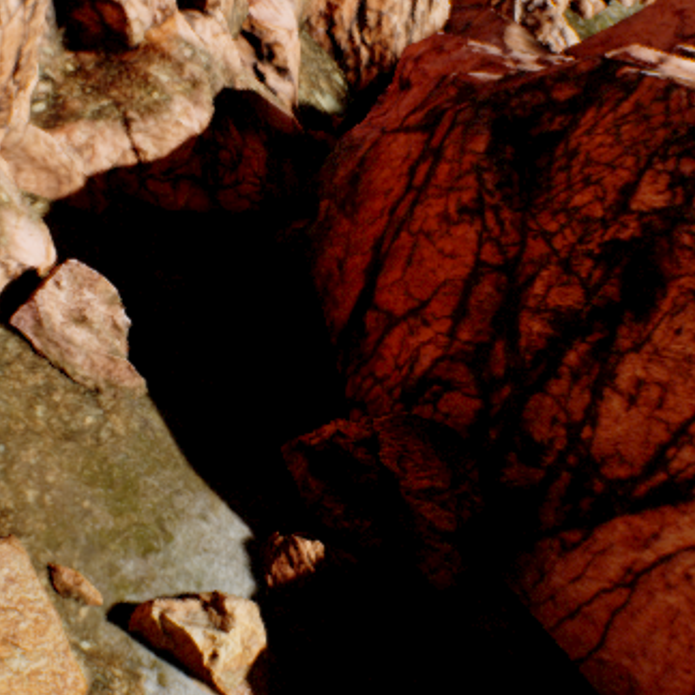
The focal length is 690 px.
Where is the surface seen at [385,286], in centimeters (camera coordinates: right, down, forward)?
(99, -180, 1978)

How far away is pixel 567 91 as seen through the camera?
18693 millimetres

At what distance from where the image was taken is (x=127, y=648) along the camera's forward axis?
11477mm

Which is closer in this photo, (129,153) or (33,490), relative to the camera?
(33,490)

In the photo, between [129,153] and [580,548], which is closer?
[580,548]

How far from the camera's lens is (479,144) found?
18.5 meters

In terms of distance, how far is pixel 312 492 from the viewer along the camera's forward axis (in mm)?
16483

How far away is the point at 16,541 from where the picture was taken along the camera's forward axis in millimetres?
11186

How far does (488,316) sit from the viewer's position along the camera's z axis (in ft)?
57.0

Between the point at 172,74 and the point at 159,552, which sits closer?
the point at 159,552

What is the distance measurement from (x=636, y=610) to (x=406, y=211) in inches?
447

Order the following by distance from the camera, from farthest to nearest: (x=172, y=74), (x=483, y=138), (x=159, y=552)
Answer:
(x=172, y=74) > (x=483, y=138) > (x=159, y=552)

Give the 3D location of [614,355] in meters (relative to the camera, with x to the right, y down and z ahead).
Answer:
(5.91, 0.11, 16.22)

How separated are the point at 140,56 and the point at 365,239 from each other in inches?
404

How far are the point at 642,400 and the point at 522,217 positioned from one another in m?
5.02

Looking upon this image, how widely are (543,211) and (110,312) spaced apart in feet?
35.7

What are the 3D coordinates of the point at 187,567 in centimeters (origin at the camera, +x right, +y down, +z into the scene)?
(-313, 421, 1327)

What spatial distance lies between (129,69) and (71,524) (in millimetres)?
16403

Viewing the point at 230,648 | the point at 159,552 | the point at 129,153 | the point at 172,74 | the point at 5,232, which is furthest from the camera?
the point at 172,74

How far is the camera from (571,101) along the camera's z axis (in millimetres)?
18596

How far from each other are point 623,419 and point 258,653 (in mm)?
9352

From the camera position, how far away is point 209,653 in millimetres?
11706

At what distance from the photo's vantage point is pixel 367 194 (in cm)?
2218
